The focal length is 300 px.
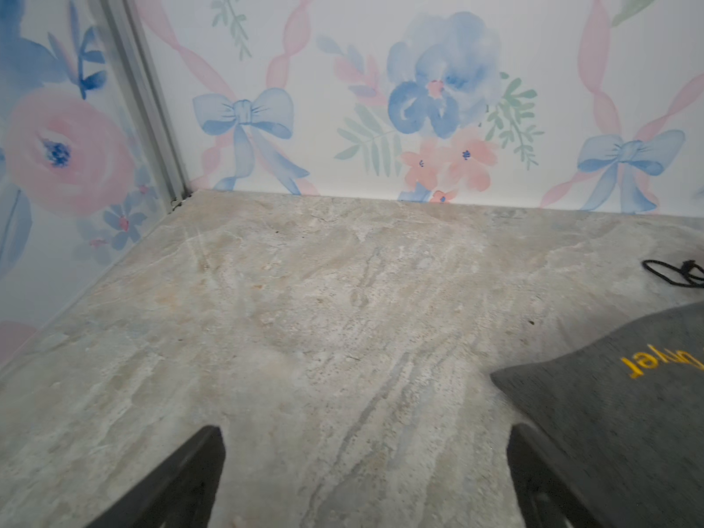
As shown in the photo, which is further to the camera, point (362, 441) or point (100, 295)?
point (100, 295)

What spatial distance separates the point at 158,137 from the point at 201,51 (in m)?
0.133

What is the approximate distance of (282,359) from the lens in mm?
231

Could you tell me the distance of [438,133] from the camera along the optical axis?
0.428m

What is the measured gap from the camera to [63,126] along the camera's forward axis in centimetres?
33.7

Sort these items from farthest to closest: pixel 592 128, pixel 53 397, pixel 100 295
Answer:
pixel 592 128 → pixel 100 295 → pixel 53 397

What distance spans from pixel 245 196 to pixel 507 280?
366 mm

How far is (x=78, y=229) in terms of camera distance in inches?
13.84

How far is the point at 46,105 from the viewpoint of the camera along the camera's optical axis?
1.050ft

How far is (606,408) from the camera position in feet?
0.488

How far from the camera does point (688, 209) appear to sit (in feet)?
1.503

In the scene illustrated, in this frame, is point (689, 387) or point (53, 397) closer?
point (689, 387)

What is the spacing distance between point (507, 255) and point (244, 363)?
0.300m

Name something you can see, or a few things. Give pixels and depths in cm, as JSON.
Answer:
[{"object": "back wall", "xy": [362, 56], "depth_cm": 39.0}, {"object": "grey pouch", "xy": [659, 434], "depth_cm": 13.2}]

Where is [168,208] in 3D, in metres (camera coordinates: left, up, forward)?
(0.287, 0.082, 0.482)

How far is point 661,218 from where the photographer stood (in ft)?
1.377

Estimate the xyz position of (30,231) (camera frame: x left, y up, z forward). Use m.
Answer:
(0.315, 0.030, 0.307)

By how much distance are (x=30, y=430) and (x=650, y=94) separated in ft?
2.317
